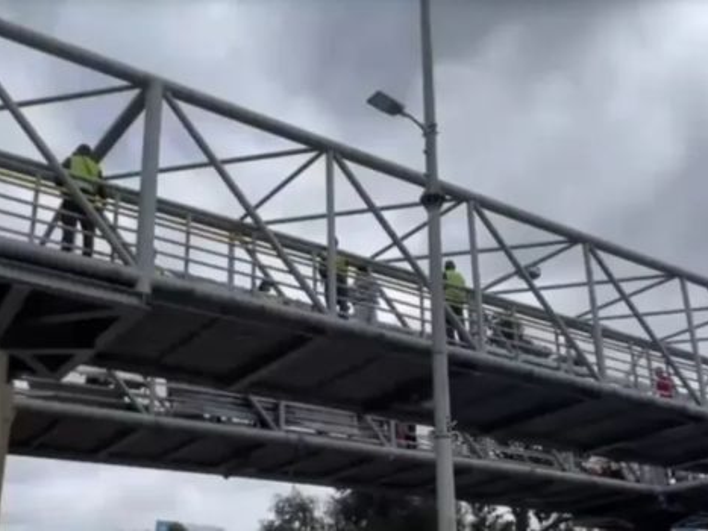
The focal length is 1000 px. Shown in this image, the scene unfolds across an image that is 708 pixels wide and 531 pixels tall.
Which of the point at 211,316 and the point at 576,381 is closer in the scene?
the point at 211,316

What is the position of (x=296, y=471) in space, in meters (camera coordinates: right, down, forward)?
(-1.49, 5.32, 25.80)

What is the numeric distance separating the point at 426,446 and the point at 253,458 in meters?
4.85

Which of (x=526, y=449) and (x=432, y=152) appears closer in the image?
(x=432, y=152)

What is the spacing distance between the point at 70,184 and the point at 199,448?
11.2 m

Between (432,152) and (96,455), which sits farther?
(96,455)

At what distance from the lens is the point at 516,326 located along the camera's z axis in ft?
67.8

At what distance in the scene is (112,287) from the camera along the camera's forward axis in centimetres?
1310

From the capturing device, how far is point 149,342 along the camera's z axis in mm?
15443

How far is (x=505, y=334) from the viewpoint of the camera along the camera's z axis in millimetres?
21041

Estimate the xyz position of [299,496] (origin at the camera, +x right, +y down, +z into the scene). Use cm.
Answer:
(-352, 1492, 6424)

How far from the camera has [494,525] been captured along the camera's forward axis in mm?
58081

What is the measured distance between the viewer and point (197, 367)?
1651cm

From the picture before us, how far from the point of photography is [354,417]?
82.5ft

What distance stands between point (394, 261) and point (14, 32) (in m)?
8.04

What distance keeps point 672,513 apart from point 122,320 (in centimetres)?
2381

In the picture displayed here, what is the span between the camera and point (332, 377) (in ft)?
57.1

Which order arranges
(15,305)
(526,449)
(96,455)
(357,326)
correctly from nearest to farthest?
(15,305) < (357,326) < (96,455) < (526,449)

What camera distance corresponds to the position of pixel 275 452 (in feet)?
77.8

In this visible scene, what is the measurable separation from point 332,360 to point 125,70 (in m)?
5.77

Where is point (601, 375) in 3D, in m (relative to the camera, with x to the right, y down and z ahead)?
(4.90, 2.18, 19.92)

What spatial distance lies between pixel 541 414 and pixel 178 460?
9023 mm

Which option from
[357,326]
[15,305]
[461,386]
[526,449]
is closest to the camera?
[15,305]
